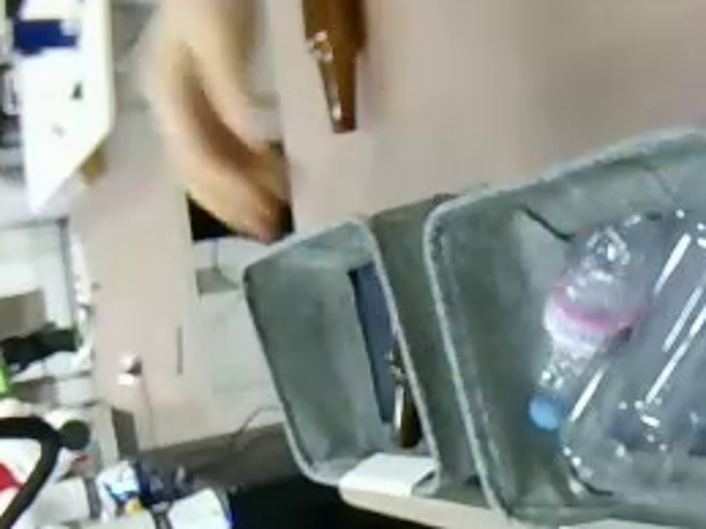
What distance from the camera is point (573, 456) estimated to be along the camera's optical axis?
0.68m

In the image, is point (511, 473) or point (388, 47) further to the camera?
point (388, 47)

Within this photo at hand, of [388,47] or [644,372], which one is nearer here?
[644,372]

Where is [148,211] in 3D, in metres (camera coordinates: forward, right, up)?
(2.070, -0.428, 0.115)

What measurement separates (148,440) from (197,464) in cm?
19.9

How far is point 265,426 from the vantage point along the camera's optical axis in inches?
93.24

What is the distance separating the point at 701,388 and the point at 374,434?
0.46 m

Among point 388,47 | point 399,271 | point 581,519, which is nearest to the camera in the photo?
point 581,519

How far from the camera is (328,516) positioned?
1882mm

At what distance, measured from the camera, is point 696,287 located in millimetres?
573

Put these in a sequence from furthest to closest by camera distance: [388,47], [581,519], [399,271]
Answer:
[388,47], [399,271], [581,519]

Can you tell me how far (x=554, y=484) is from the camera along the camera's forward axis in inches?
26.30

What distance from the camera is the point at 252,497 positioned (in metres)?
1.84

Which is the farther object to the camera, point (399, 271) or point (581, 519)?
point (399, 271)

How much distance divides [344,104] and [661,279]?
0.41m

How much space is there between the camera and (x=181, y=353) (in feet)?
6.58

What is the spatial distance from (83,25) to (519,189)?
147.6cm

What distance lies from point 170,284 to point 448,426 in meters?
1.36

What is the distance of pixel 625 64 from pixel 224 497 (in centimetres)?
140.5

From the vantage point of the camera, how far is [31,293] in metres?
5.42

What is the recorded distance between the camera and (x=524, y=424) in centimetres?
67.5

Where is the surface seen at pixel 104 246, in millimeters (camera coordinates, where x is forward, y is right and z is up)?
(2398, -606, 51)

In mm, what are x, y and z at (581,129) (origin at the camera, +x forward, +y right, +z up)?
(665, 153, 93)
